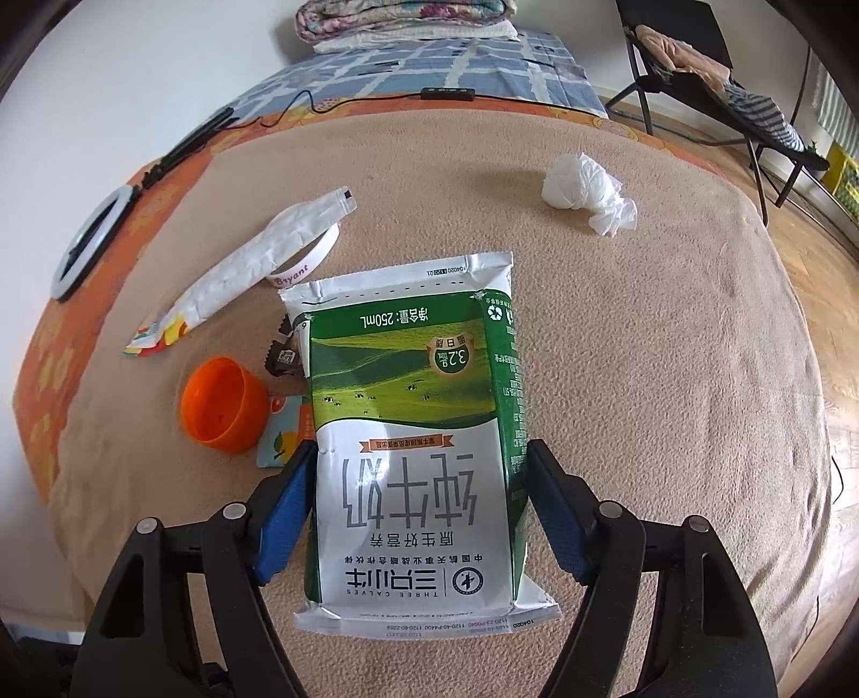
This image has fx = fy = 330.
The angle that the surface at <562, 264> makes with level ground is 0 deg.
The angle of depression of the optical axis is 63 deg.
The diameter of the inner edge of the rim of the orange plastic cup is 4.1 centimeters.
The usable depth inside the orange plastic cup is 2.0 centimeters.
